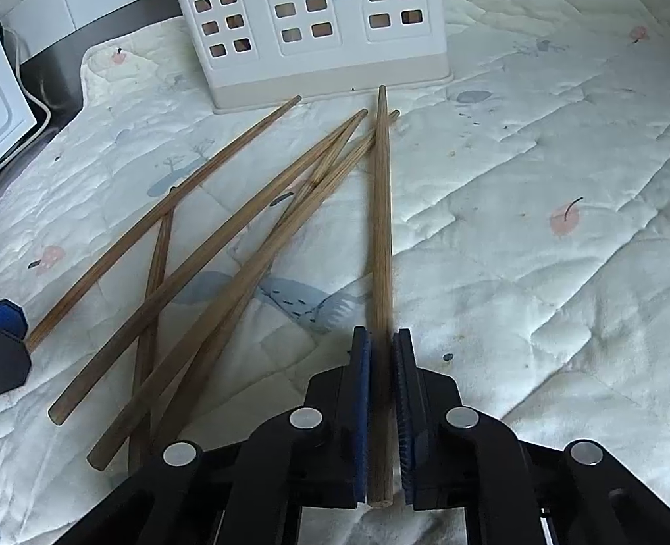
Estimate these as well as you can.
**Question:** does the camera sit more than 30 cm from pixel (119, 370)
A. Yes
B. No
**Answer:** B

